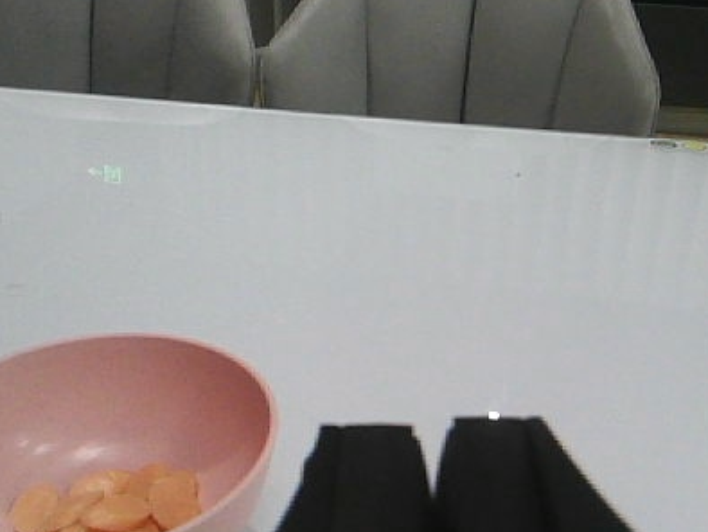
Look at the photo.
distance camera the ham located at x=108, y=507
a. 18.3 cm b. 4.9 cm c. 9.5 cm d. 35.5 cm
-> d.
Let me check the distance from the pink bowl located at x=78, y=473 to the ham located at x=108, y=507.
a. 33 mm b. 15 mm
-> a.
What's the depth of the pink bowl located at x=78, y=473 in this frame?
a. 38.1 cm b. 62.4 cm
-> a.
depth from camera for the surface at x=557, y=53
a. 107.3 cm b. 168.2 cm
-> a.
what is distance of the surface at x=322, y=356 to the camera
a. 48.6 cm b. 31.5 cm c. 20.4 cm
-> a.
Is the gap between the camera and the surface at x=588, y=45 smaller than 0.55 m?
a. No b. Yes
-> a.
